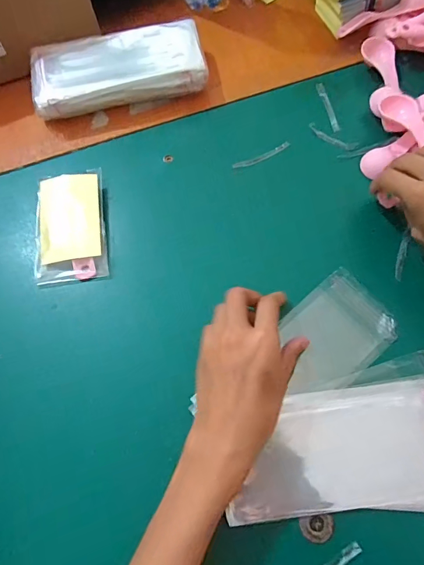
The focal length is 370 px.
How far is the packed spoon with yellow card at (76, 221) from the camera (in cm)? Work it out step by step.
Opposite edges: (72, 174), (72, 282)
Physical size ≈ 11.0 cm
Size in the image = 282 − 174 = 108 px
Distance = focal length × physical size ÷ size in the image = 370 × 11.0 ÷ 108 = 37.7 cm
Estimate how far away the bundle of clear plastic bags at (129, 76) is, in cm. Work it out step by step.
Opposite edges: (30, 86), (203, 53)
Physical size ≈ 20.1 cm
Size in the image = √((203 − 30)² + (86 − 53)²) = 176 px
Distance = focal length × physical size ÷ size in the image = 370 × 20.1 ÷ 176 = 42.3 cm
